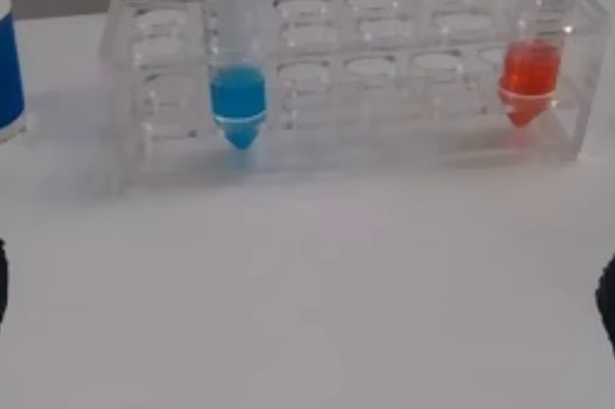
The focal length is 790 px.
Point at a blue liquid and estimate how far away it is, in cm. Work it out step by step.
Location: (238, 101)
Edge pixels: (238, 67), (238, 148)
Apparent size = 148 − 67 = 81 px
Real size ≈ 4.0 cm
Depth = focal length × real size ÷ apparent size = 790 × 4.0 ÷ 81 = 39.0 cm
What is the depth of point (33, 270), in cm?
37.1
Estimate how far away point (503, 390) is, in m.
0.29
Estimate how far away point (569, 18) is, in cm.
37.6
